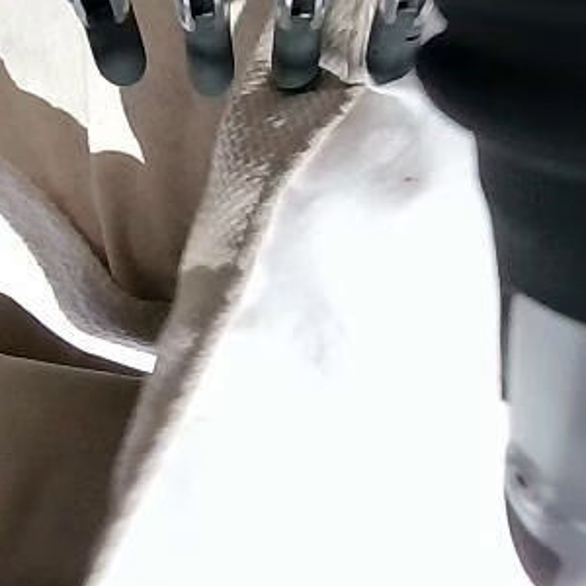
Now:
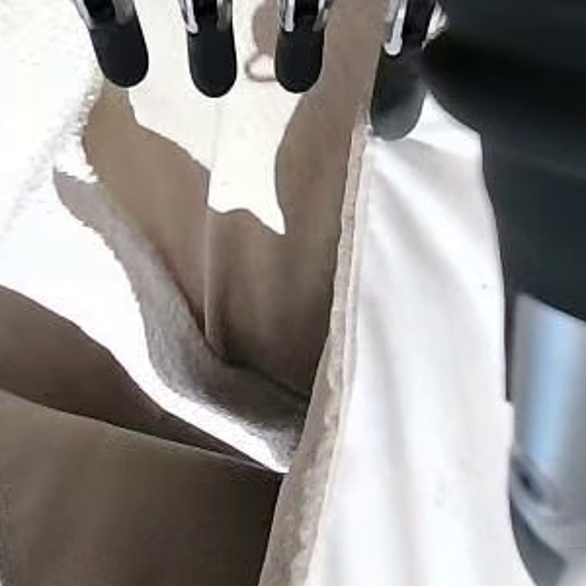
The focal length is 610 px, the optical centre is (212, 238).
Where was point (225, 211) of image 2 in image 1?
[102, 151]
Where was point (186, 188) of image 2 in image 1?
[65, 133]
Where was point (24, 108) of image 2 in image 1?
out of view
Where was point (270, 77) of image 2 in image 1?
hidden
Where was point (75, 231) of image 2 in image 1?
out of view
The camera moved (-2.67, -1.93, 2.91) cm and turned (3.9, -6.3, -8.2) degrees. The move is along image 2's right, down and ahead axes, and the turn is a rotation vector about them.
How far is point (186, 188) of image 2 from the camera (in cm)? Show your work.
In image 1: (65, 133)
Lens distortion: small
Corrected for the turn = (65, 133) rotated by (-3.9, 6.3, 8.2) degrees = (148, 162)
Parallax in x = 148 − 186 = -38 px
Pixels from centre = 148 − 212 = -64 px
Depth = (focal length × move right − pixels from centre × move ahead) ÷ parallax = (610 × (-2.67) − (-64) × 2.91) ÷ (-38) = (-1628.7 − (-186.24)) ÷ (-38) = -1442.46 ÷ (-38) = 38.0 cm
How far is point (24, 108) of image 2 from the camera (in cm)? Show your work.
In image 1: out of view, so can't triangulate
Depth by eye ≈ 44.7 cm
